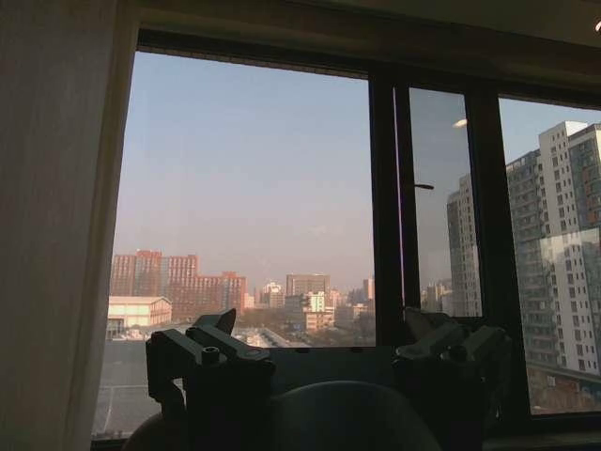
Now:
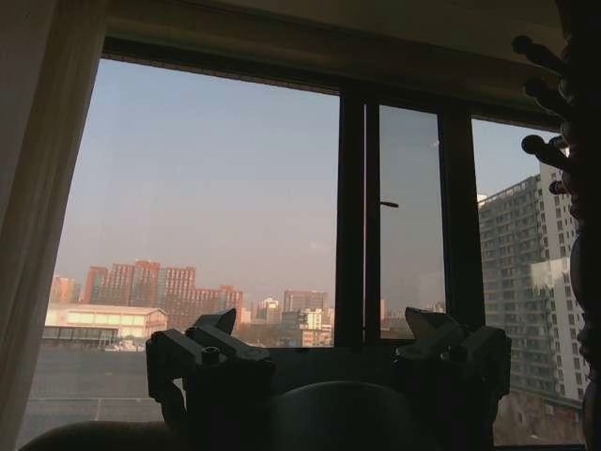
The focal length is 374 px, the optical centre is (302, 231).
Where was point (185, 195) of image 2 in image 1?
[183, 183]
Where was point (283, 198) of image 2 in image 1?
[282, 182]
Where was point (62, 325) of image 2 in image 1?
hidden
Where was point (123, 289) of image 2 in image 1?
[126, 280]
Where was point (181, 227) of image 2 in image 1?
[181, 215]
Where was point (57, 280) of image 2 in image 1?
hidden
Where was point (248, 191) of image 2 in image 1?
[246, 176]
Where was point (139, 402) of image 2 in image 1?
hidden
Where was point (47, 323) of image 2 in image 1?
hidden
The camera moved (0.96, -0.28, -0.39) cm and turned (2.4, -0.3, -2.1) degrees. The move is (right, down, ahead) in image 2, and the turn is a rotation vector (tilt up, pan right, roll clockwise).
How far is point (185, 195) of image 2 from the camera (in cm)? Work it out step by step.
Match in image 1: (183, 183)
Lens distortion: small
With the camera's turn undone = (183, 183) rotated by (-2.4, 0.3, 2.1) degrees = (187, 195)
Shift in x = 187 - 185 = 2 px, too small to triangulate
Depth ≈ 121.7 cm
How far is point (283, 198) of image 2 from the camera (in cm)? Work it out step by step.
Match in image 1: (282, 182)
Lens distortion: small
With the camera's turn undone = (282, 182) rotated by (-2.4, 0.3, 2.1) degrees = (286, 197)
Shift in x = 286 - 283 = 3 px, too small to triangulate
Depth ≈ 128.7 cm
